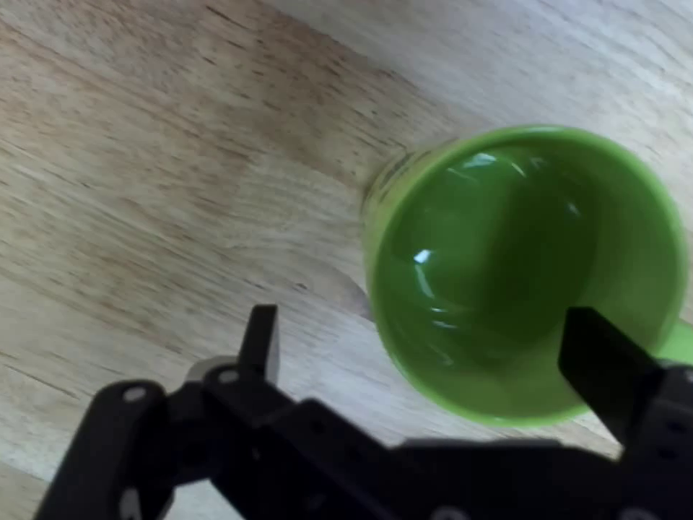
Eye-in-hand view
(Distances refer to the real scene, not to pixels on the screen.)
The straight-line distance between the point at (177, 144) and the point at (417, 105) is 11 centimetres.
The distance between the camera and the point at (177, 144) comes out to 23 centimetres.
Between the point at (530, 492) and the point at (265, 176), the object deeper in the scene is the point at (265, 176).
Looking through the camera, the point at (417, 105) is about 23 centimetres away.
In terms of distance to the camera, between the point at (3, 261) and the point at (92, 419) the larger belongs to the point at (3, 261).
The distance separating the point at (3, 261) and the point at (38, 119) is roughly 7 centimetres.
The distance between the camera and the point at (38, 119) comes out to 23 centimetres.
